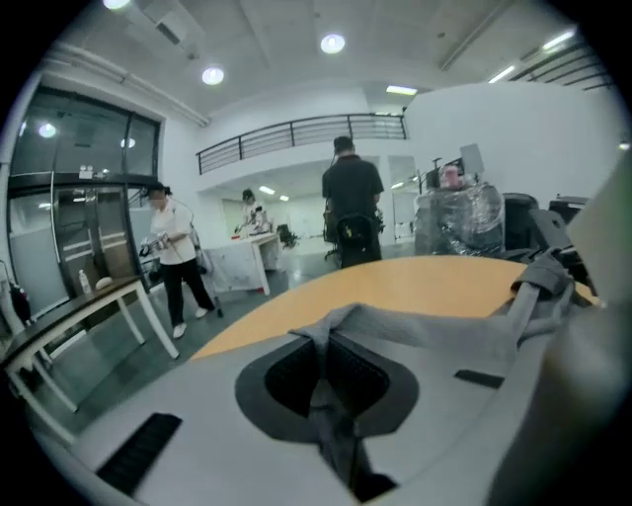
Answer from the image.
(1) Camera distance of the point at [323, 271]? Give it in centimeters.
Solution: 258.7
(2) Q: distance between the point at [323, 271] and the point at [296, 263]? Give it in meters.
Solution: 0.948
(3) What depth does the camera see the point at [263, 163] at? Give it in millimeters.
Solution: 3419
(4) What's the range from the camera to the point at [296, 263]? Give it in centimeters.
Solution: 333.2
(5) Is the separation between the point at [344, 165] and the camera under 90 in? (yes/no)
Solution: Yes.
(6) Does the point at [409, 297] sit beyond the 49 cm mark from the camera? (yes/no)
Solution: No.
